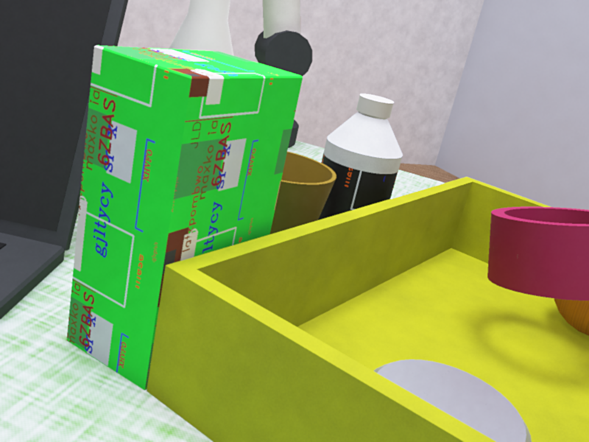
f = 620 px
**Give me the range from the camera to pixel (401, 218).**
Its depth is about 49.9 cm.

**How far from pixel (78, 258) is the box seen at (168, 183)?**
The distance is about 8.3 cm.

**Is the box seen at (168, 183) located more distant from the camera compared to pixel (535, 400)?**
No.

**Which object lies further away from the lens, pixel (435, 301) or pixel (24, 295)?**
Pixel (435, 301) sits farther back.

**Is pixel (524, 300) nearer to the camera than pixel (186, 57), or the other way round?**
Pixel (186, 57) sits closer.

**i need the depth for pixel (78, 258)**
The camera is 33.8 cm from pixel (78, 258).

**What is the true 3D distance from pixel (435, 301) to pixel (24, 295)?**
30.6 cm

